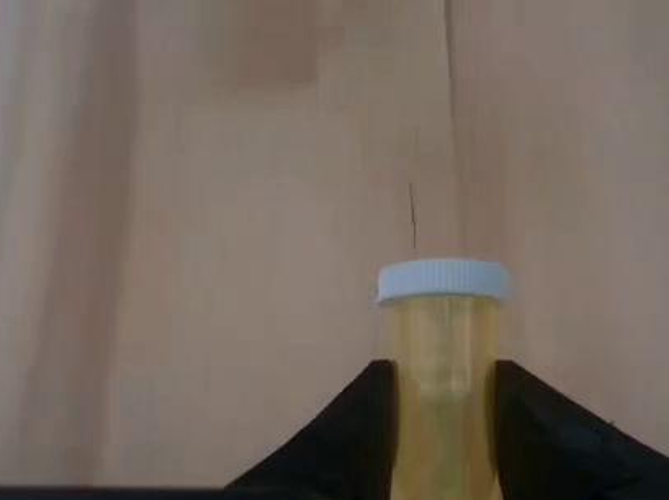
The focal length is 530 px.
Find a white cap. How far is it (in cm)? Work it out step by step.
Location: (424, 276)
Edges: (378, 280), (509, 278)
Span in the image = sqrt((509 - 378)^2 + (280 - 278)^2) = 131 px
Physical span: about 2.6 cm
Depth = focal length * physical span / span in the image = 530 * 2.6 / 131 = 10.5 cm
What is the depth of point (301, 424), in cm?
15.3
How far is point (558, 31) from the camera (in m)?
0.181
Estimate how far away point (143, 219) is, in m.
0.176
